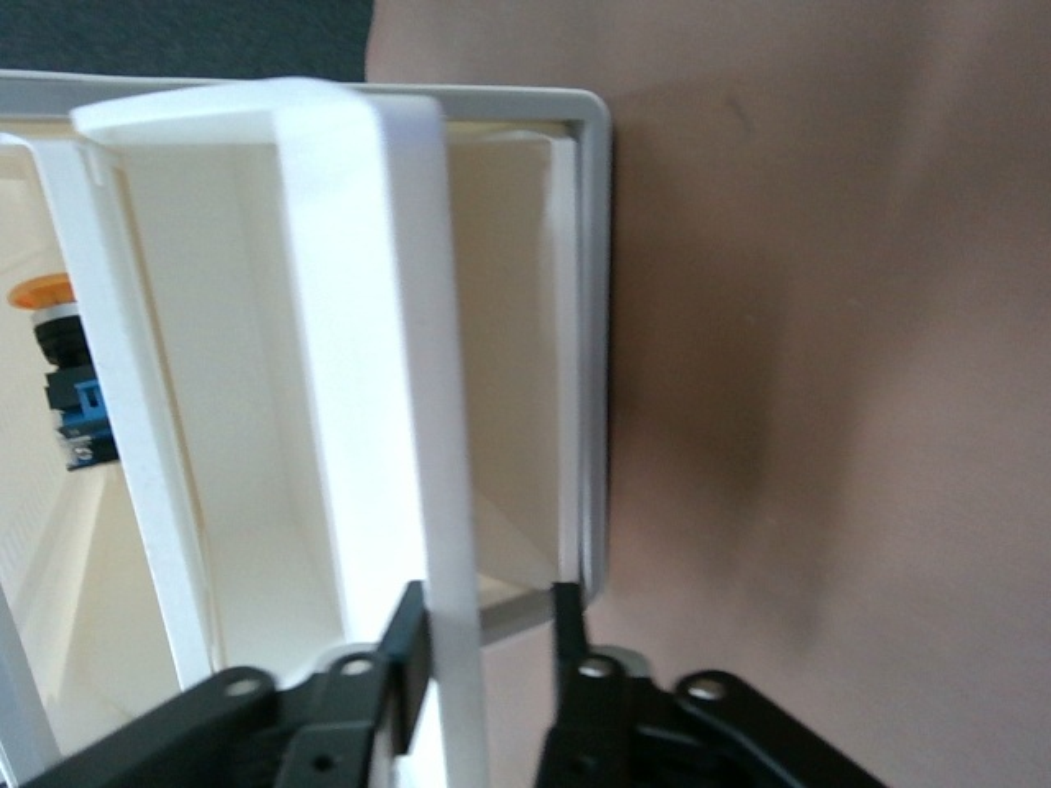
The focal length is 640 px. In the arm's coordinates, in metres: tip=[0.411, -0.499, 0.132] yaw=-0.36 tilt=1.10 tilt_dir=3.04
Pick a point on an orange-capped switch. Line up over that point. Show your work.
Orange-capped switch: pixel (63, 366)
Spot straight below the gripper: (843, 513)
Error right in the picture ≈ -0.190 m
Error up in the picture ≈ 0.046 m
Picture right, in the arm's axes = (cos(yaw), sin(yaw)) = (cos(-0.36), sin(-0.36)) = (0.936, -0.352)
Picture up, in the arm's axes = (-sin(yaw), cos(yaw)) = (0.352, 0.936)
Move = error right × picture right + error up × picture up = -0.190 × (0.936, -0.352) + 0.046 × (0.352, 0.936) = (-0.162, 0.110) m
New position = tip + move = (0.411, -0.499) + (-0.162, 0.110) = (0.249, -0.389) m
Length of the move = √((-0.162)² + 0.110²) = 0.196 m
Lined up already (within 0.02 m)? 0.196 ≥ 0.02, so no
